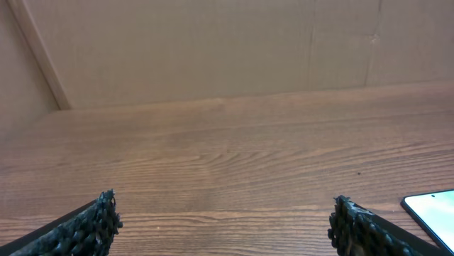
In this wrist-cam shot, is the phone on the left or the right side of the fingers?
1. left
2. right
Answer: 2
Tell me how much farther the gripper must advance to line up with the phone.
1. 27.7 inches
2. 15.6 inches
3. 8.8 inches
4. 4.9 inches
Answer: 4
